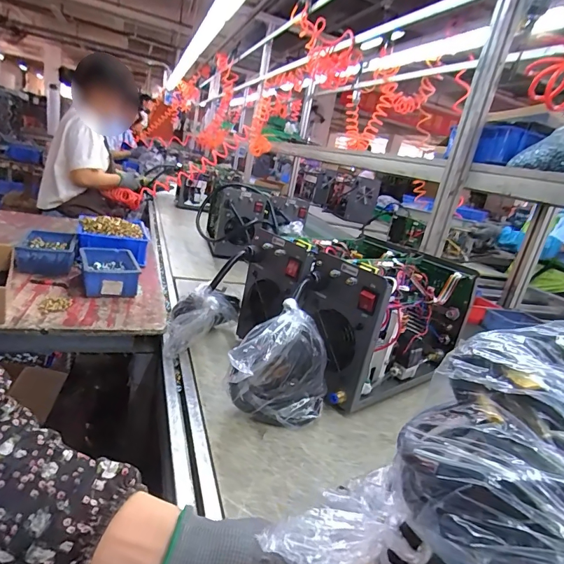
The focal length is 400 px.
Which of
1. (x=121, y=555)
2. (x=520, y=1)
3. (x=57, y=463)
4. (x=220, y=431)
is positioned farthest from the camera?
(x=520, y=1)

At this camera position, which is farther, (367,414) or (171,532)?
(367,414)

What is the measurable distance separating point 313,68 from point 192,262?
4.171 ft

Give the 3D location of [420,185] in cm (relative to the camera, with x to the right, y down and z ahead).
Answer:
(87.0, -61.0, 249.0)

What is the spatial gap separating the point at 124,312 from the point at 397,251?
508mm

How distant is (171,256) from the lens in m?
1.120

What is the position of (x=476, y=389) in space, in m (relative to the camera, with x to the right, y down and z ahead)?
(0.107, 0.059, 0.217)

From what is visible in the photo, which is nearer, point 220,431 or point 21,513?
point 21,513

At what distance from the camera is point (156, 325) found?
65.0 cm

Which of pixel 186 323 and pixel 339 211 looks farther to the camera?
pixel 339 211

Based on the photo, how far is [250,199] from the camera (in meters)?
1.175

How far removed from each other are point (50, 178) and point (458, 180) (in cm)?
160.0

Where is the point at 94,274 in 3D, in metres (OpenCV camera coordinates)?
(-0.332, -0.013, 0.700)

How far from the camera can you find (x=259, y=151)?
2398mm

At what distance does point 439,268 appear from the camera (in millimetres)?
718

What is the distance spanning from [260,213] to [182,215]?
33.16 inches

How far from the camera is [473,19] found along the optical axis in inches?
71.98

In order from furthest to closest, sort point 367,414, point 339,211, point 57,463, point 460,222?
point 339,211 > point 460,222 > point 367,414 > point 57,463

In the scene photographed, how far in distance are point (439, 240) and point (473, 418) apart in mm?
905

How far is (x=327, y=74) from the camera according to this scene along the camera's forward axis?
181.9 cm

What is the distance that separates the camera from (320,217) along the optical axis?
2.862 meters

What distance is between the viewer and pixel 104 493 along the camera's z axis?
0.274 metres

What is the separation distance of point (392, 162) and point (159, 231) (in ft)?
2.642
